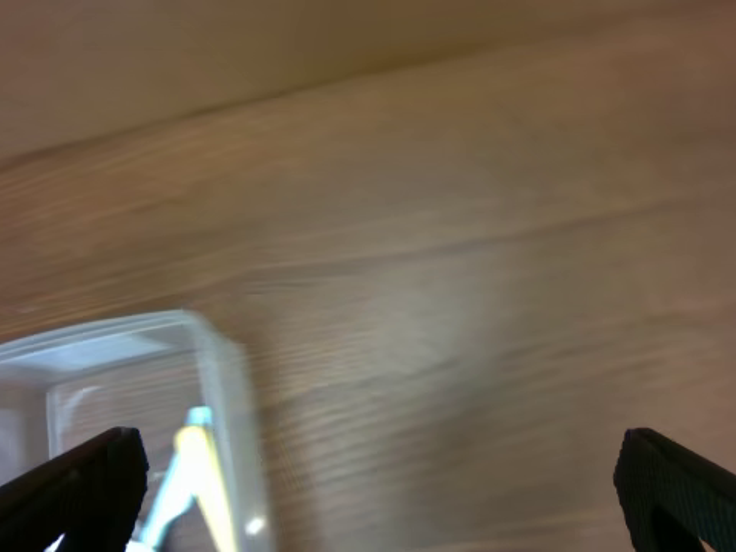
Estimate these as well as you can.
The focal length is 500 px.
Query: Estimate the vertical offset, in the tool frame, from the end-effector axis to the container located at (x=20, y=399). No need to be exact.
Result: Move the gripper 0.18 meters down.
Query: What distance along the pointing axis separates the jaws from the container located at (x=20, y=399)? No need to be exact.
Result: The container located at (x=20, y=399) is 0.24 meters ahead.
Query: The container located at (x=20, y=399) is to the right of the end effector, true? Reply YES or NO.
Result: NO
